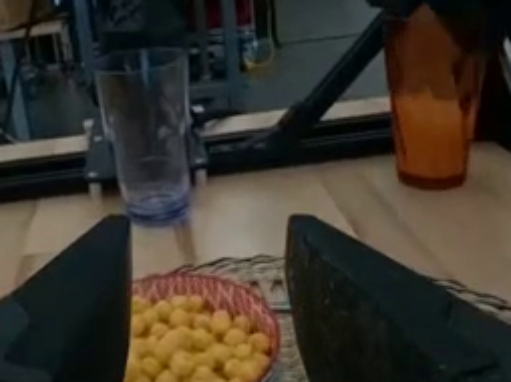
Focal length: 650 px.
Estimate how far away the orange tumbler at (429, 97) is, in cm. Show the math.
Actual size ≈ 7.4 cm
Edge pixels: (391, 97), (479, 97)
Size in the image = 479 − 391 = 88 px
Depth = focal length × actual size ÷ size in the image = 650 × 7.4 ÷ 88 = 54.7 cm
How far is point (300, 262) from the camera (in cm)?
9.8
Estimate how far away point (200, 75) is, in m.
3.313
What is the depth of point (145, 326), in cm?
35.0
